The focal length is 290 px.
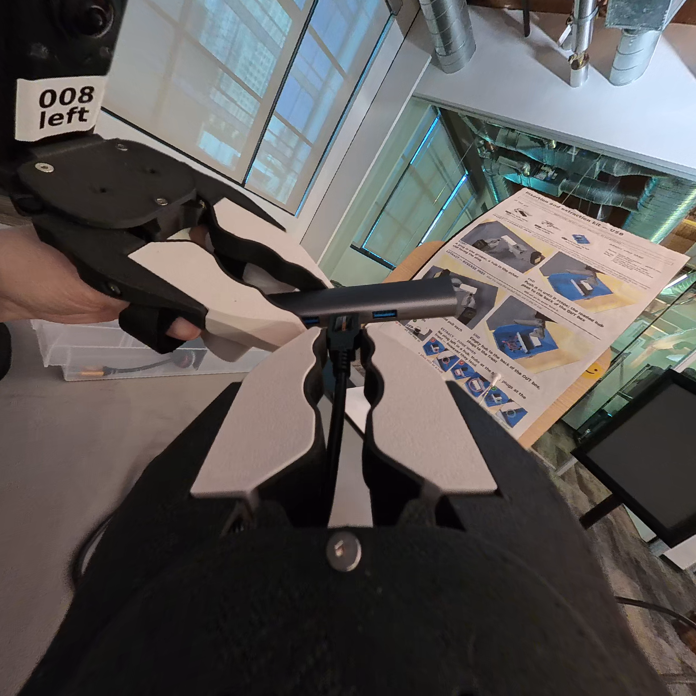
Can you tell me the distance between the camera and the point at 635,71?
77.33 inches

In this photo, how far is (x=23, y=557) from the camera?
0.190 m

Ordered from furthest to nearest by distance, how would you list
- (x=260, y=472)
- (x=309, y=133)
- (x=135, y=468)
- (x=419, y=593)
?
(x=309, y=133), (x=135, y=468), (x=260, y=472), (x=419, y=593)

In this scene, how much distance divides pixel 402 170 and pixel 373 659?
487.3 cm

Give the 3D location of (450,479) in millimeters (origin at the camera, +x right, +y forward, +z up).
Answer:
(23, 66, -30)

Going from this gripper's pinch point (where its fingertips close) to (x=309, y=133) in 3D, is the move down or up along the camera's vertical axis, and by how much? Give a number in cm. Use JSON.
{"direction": "up", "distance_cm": 217.2}

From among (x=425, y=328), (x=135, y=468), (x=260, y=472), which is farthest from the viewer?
(x=425, y=328)

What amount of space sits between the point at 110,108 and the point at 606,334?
2.996 meters

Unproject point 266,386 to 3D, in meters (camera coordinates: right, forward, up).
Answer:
(-0.026, 0.093, -0.012)

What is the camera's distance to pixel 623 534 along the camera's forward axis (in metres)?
2.802

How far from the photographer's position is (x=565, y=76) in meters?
2.260

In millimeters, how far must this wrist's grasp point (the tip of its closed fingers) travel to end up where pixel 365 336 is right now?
25

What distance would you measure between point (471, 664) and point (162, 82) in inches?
122.17

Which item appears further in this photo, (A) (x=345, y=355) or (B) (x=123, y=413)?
(B) (x=123, y=413)

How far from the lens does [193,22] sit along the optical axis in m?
2.000

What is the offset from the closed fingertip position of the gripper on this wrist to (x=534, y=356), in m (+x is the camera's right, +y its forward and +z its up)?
(0.265, 0.269, -0.018)

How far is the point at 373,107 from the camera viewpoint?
307.8 centimetres

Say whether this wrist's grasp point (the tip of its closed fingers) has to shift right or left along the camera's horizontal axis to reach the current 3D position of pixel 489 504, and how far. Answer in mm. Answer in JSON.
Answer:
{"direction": "right", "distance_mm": 31}

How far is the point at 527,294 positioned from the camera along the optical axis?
445 millimetres

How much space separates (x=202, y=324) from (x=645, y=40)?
3.102m

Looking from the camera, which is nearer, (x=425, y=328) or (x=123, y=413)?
(x=123, y=413)

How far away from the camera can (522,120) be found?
7.932ft

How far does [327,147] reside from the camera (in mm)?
3183

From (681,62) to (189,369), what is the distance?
3.400 m

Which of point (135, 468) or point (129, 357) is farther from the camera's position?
point (129, 357)

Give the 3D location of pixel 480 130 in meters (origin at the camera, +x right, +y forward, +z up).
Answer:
(1.544, 3.411, 2.543)

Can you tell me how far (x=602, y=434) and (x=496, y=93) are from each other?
307.0 centimetres
